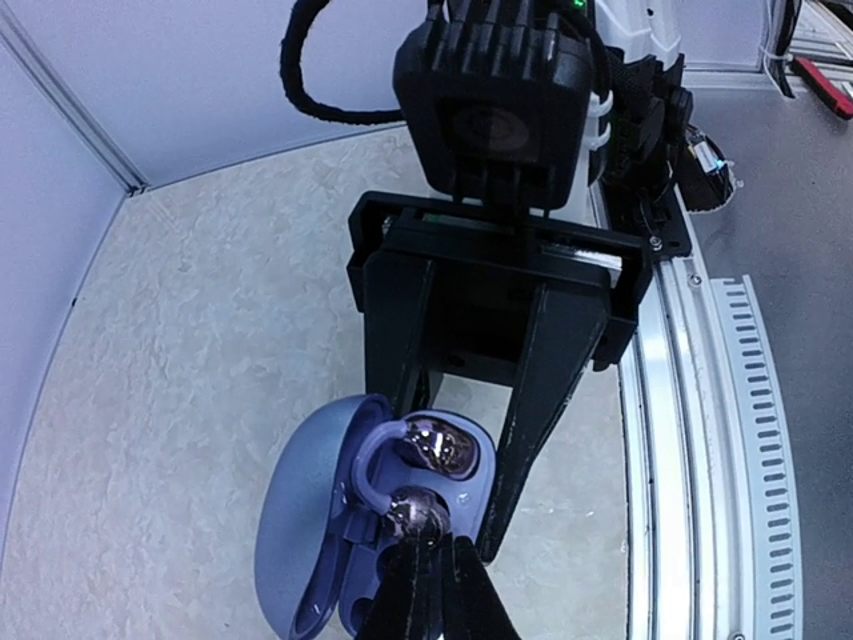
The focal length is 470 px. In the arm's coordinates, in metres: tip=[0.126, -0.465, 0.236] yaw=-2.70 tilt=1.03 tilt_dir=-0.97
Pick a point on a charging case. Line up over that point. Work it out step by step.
Charging case: at (324, 550)
Going straight down, the gripper lands at: (433, 553)
Offset right in the picture: about -0.019 m
Offset up in the picture: about 0.000 m
Picture right, in the arm's axes = (cos(yaw), sin(yaw)) = (cos(-2.70), sin(-2.70)) = (-0.904, -0.427)
Picture up, in the arm's axes = (-sin(yaw), cos(yaw)) = (0.427, -0.904)
Move = offset right * picture right + offset up * picture up = -0.019 * (-0.904, -0.427) + 0.000 * (0.427, -0.904) = (0.017, 0.008) m
Target = tip + move = (0.126, -0.465) + (0.017, 0.008) = (0.143, -0.457) m
Length of the move = sqrt(0.017^2 + 0.008^2) = 0.019 m
Already lined up (within 0.02 m)? 0.019 < 0.02, so yes
